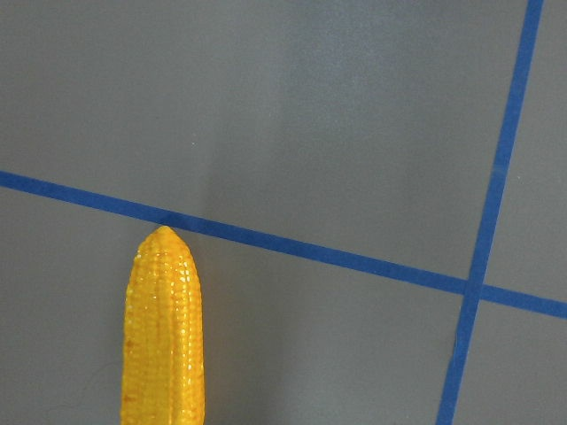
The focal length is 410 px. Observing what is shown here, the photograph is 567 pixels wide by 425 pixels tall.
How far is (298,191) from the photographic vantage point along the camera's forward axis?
0.27m

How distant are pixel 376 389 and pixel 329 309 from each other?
0.06m

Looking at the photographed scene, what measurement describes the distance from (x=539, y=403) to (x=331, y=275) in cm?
15.6

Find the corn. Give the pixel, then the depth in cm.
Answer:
(164, 336), 22.9 cm

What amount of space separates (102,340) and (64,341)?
0.03 meters

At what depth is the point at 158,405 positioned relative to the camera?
0.742 ft

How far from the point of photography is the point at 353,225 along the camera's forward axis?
266 millimetres

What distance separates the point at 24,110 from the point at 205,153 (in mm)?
126

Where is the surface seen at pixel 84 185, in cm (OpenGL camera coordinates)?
(-13.2, 1.7, -27.1)

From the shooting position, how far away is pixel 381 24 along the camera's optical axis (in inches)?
10.56

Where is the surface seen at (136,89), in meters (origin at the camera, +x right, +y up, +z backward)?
(-0.098, 0.081, -0.271)

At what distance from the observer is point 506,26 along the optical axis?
10.48 inches

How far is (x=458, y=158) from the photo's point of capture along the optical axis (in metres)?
0.27

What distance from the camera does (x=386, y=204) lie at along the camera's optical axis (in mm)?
266

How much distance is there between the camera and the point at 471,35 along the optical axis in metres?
0.27
